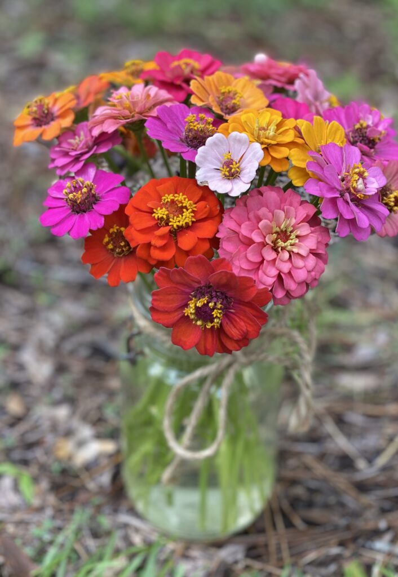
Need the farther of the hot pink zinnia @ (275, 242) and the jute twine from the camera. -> The jute twine.
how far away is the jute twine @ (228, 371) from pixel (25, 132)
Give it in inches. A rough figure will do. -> 8 inches.
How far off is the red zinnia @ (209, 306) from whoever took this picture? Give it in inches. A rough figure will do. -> 19 inches.
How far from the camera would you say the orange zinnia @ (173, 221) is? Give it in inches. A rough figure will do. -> 19 inches.
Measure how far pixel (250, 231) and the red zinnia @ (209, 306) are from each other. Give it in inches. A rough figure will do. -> 2 inches.
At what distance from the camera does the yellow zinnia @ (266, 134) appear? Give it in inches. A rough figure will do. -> 19 inches.
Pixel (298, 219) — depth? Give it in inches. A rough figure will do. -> 19 inches.
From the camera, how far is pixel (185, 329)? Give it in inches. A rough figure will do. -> 19 inches.
